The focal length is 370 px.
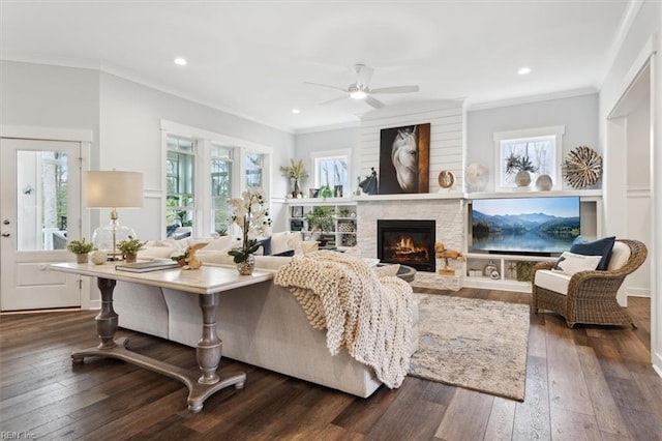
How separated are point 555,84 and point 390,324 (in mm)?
4629

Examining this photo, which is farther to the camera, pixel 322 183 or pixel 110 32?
pixel 322 183

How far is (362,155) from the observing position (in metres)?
6.49

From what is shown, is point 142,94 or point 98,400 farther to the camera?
point 142,94

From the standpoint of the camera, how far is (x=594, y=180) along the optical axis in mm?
5016

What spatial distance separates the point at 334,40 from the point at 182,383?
3.39 m

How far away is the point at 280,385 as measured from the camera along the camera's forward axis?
2.42 m

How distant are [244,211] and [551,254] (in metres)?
4.67

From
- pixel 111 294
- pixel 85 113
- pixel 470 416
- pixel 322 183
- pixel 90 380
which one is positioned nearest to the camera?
pixel 470 416

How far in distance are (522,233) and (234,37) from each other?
15.0 ft

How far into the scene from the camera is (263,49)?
398 centimetres

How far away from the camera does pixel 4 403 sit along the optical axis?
2180 mm

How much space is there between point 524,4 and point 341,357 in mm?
3272

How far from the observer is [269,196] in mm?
7105

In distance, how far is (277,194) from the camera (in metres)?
7.39

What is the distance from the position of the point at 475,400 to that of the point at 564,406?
1.62 feet

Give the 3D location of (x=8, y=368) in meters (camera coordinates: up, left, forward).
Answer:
(-1.08, 2.36, 2.68)

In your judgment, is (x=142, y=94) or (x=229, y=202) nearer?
(x=229, y=202)

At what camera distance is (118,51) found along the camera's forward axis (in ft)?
13.2

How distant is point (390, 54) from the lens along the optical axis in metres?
4.09

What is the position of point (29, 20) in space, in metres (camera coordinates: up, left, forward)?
(1.88, 2.83, 3.44)

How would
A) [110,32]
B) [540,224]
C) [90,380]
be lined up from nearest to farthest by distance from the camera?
[90,380] → [110,32] → [540,224]

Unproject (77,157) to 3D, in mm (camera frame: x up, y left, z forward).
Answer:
(753, 3055, 4406)
